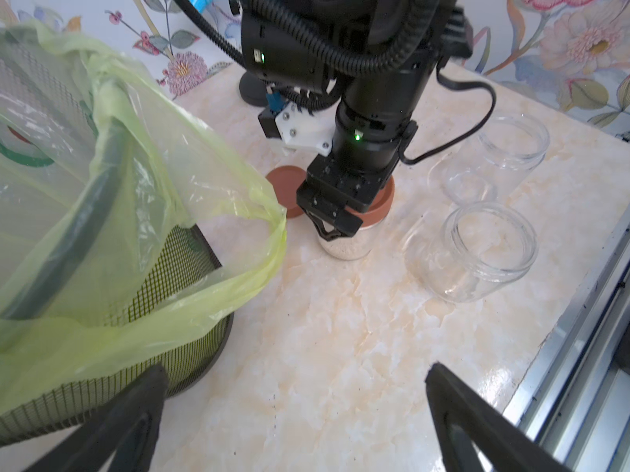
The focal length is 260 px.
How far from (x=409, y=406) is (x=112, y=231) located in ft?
1.062

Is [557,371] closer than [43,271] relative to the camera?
No

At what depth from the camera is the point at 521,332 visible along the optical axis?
1.104ft

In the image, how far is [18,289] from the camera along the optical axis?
3.32 inches

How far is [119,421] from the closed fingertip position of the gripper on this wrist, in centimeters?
5.4

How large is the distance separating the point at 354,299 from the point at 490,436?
0.282m

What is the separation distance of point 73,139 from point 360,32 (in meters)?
0.228

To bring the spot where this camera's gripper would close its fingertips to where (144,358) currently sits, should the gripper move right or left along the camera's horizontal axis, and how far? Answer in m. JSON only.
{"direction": "left", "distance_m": 0.080}

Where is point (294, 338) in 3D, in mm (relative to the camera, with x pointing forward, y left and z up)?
(330, 27, -118)

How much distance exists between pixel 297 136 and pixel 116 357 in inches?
7.81

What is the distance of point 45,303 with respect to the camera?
88 millimetres

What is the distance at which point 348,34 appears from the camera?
149mm

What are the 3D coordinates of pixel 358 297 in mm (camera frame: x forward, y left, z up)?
(351, -55, -74)

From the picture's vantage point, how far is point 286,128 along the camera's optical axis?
23.6 cm

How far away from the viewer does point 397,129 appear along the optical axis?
192mm

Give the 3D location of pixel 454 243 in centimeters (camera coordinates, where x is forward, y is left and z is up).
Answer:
(27.9, -14.0, -0.7)

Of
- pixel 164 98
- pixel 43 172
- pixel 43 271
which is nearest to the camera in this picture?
pixel 43 271

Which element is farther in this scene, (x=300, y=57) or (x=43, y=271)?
(x=300, y=57)

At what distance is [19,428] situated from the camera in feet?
0.462

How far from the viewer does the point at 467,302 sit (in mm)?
347

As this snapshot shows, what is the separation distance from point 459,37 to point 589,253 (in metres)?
0.396

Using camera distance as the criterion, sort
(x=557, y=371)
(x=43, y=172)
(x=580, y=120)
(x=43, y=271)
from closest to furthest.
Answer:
(x=43, y=271) < (x=43, y=172) < (x=557, y=371) < (x=580, y=120)

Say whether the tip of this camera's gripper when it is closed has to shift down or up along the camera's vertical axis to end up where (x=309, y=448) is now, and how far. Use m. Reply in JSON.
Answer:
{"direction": "down", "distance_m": 0.161}

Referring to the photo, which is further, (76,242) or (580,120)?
(580,120)

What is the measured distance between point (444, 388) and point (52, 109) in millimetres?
288

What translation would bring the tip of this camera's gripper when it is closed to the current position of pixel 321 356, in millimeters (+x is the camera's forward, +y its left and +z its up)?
(225, -12, -86)

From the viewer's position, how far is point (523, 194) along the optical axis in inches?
16.55
